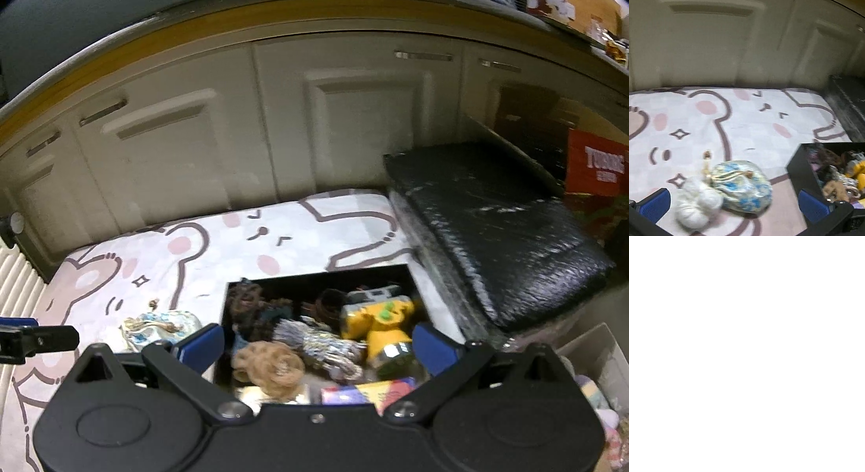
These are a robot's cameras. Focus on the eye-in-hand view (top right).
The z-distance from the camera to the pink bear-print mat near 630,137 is 321 millimeters.
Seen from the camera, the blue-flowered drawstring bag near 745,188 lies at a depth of 261 millimeters.
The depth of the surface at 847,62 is 553 millimeters.
